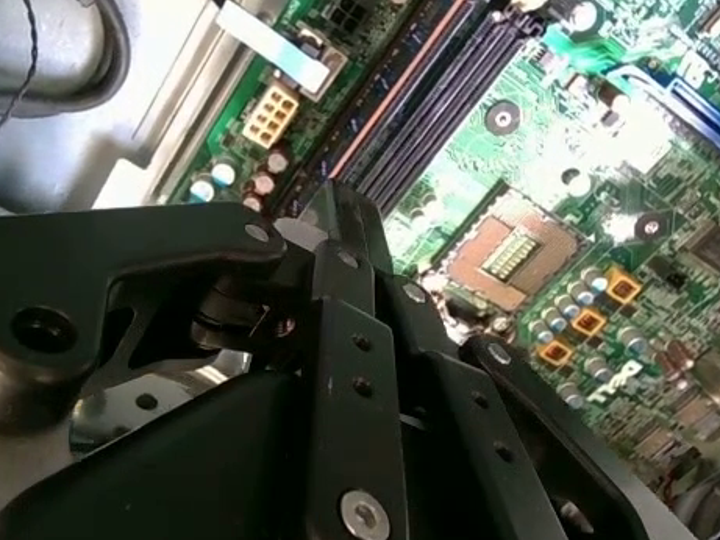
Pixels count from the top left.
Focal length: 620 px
**What is the range offset of the surface at (588, 113) behind the ram located at (405, 74), in inches?**
Just about 1.9 inches.

**i need the depth for the surface at (35, 119)
[inches]**
The surface at (35, 119) sits about 8.2 inches away.

**depth of the surface at (225, 75)
[inches]**
The camera is 8.0 inches from the surface at (225, 75).

**What's the camera's distance to the surface at (580, 252), in inches?**
About 9.4 inches.

**depth from camera for the surface at (250, 111)
[inches]**
7.7 inches or so.

**What is the distance between the surface at (225, 75) and the ram located at (405, 74), measured point to point, in inches?**
approx 2.8 inches

**what is distance between the surface at (580, 252) and the surface at (300, 166)
[inches]**
Close to 4.4 inches.

**What's the range from the camera to the surface at (300, 166), in inches?**
It's 8.0 inches away.

